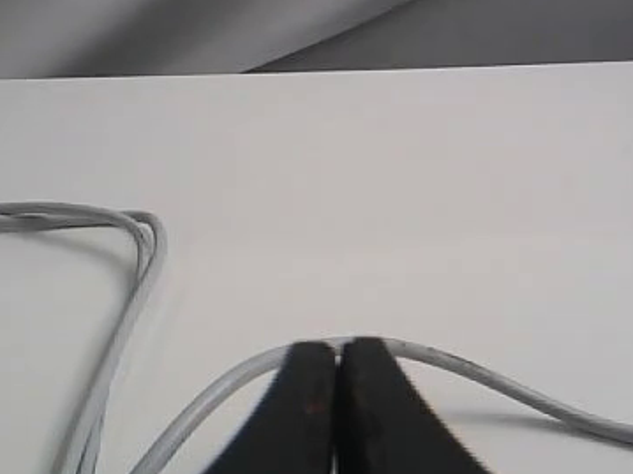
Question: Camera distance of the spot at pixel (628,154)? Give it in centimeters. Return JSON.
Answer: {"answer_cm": 54}

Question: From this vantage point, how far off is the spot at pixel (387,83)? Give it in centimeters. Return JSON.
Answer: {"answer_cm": 63}

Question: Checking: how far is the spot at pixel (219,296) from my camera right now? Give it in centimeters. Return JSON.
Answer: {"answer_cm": 44}

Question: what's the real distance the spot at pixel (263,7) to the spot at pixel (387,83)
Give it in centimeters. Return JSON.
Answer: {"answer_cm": 34}

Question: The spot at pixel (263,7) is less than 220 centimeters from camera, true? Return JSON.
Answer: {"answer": true}

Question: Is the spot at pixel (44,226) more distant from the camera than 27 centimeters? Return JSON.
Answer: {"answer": true}

